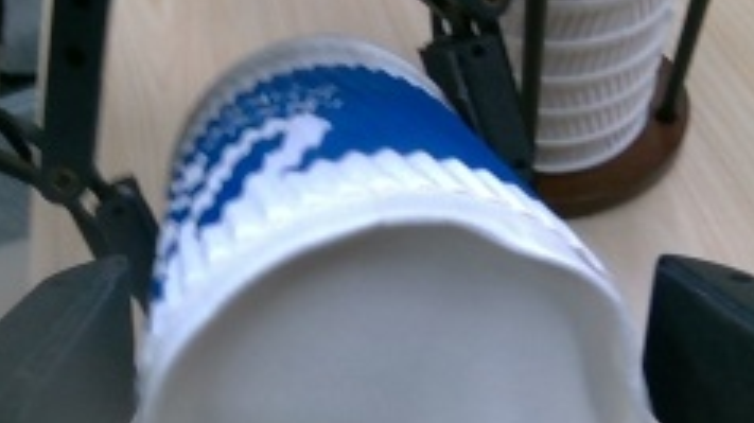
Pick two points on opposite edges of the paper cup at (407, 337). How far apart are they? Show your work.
True size ≈ 6.0 cm
Endpoints: (147, 337), (634, 337)
Apparent size = 634 - 147 = 487 px
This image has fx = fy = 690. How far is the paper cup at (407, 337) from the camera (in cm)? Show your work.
Depth = focal length · true size / apparent size = 690 · 6.0 / 487 = 8.5 cm
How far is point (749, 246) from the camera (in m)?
0.247
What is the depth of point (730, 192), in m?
0.261
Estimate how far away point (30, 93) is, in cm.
141.4
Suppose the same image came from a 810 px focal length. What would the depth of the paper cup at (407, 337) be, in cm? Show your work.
Depth = focal length · true size / apparent size = 810 · 6.0 / 487 = 10.0 cm
